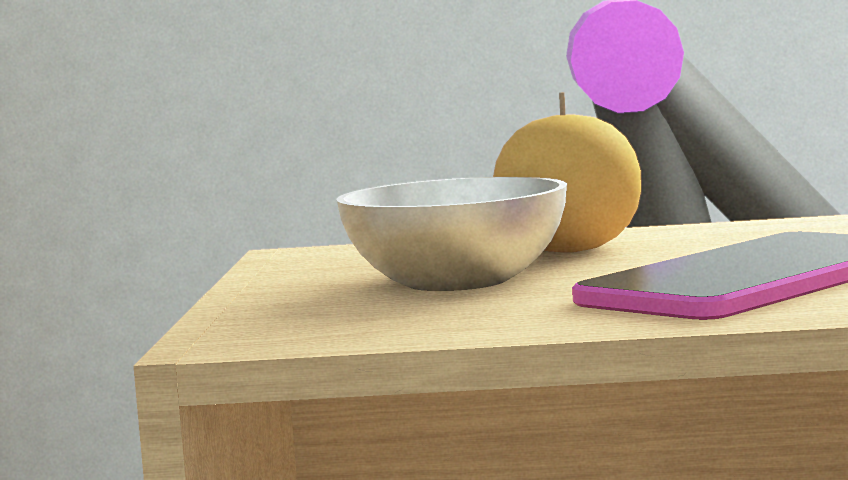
I want to know how far the bowl at column 454, row 230 is from the phone at column 724, row 278.
A: 0.11 m
B: 0.06 m
C: 0.31 m
D: 0.18 m
Answer:
A
Depth estimate for the bowl at column 454, row 230, please.
A: 0.37 m
B: 0.69 m
C: 1.27 m
D: 2.34 m
Answer:
B
Estimate the real-world distance between the surface at column 810, row 194 and the surface at column 424, row 177.
A: 3.56 m
B: 2.43 m
C: 1.65 m
D: 5.23 m
Answer:
B
